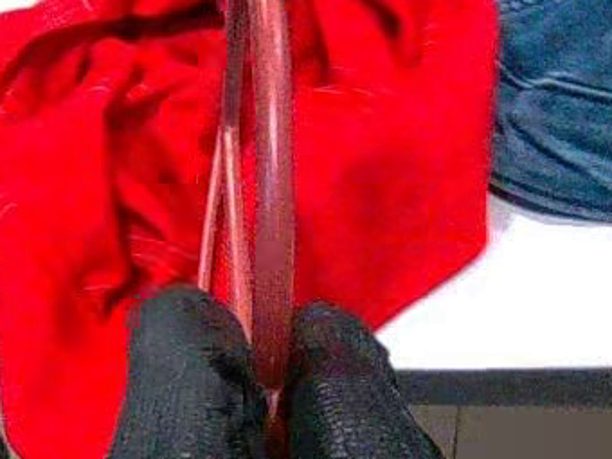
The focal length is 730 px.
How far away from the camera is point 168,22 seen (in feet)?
0.985

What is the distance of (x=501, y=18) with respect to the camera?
0.275m

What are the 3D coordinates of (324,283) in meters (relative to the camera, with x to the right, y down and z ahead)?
(0.005, 0.017, 0.220)

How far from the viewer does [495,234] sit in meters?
0.234

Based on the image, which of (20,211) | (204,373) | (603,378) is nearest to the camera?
(204,373)

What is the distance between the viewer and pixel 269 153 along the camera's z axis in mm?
78

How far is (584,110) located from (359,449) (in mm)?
194

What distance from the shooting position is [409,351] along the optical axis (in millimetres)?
214

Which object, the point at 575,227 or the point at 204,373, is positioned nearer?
the point at 204,373

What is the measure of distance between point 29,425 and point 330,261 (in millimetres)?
106

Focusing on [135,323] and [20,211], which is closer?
[135,323]

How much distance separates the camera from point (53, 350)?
0.742ft

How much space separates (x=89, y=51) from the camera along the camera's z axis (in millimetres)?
288

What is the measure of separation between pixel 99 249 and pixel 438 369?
4.68 inches

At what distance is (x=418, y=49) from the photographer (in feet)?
0.839

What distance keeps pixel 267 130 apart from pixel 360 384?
0.094 feet

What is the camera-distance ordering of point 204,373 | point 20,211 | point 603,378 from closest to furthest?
point 204,373, point 603,378, point 20,211

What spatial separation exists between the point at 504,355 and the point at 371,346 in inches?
5.13

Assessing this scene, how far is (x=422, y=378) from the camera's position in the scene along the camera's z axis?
211 mm

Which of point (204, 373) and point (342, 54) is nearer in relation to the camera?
point (204, 373)

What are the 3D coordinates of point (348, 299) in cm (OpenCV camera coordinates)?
(1.2, 2.1, 22.1)

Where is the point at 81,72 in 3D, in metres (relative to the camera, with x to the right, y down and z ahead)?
(-0.091, -0.063, 0.285)

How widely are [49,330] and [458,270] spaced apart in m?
0.132
